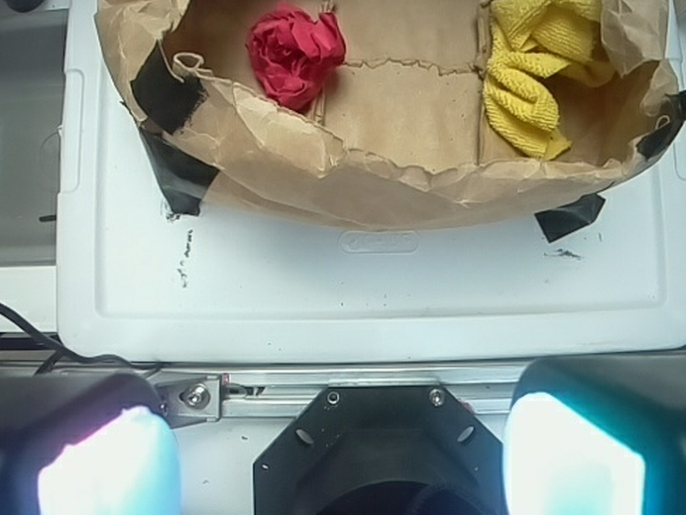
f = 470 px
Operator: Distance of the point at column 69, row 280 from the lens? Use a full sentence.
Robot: In camera coordinates, the point at column 69, row 280 has a depth of 0.284 m.
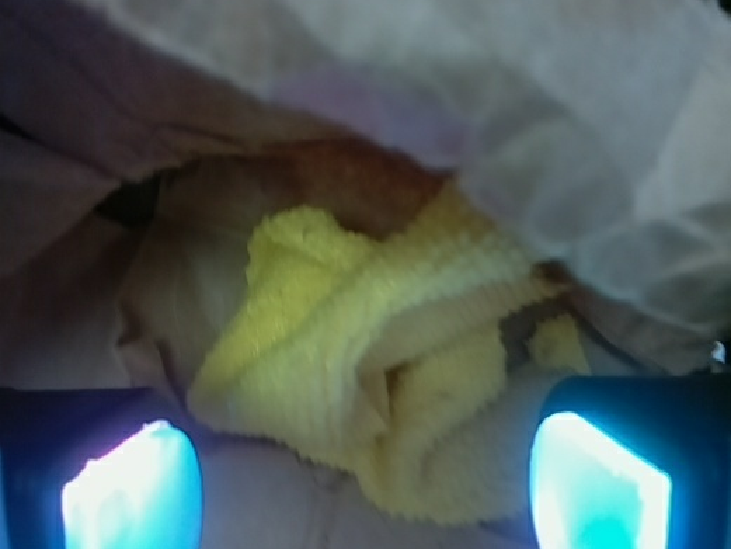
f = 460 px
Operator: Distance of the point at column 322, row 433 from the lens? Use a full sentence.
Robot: In camera coordinates, the point at column 322, row 433 has a depth of 0.080 m.
